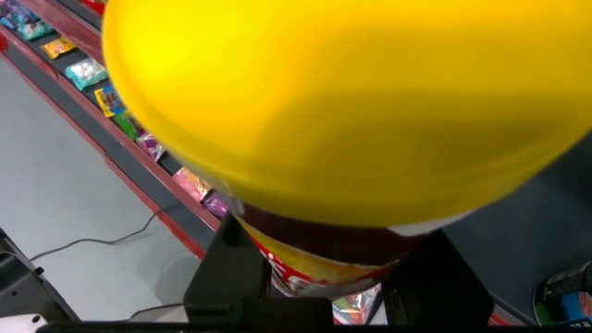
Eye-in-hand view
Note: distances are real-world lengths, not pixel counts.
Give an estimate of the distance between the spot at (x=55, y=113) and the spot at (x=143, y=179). 0.76 meters
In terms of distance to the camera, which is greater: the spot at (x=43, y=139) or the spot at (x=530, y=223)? the spot at (x=43, y=139)
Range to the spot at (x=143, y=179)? 1.27 meters
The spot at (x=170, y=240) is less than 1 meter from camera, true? no
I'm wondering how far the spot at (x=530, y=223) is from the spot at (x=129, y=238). 1.33 meters
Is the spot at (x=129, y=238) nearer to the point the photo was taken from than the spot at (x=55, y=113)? yes
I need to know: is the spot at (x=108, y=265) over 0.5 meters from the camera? yes
